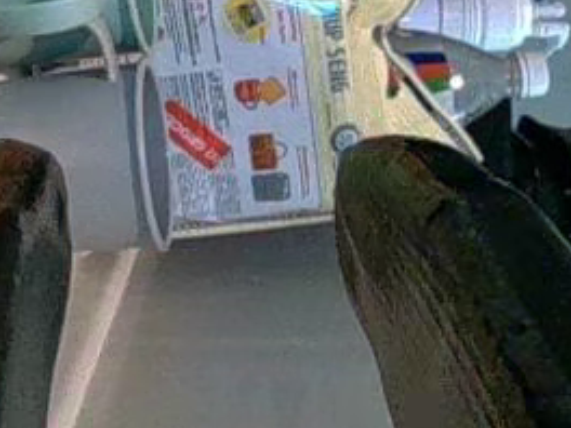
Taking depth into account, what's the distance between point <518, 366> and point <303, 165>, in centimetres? 40.0 centimetres.
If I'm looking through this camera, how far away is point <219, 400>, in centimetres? 38.8 centimetres.
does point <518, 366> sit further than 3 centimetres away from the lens Yes.
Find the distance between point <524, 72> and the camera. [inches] 23.1 inches.
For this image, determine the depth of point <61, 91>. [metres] 0.344 metres.
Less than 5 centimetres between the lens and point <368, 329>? No.
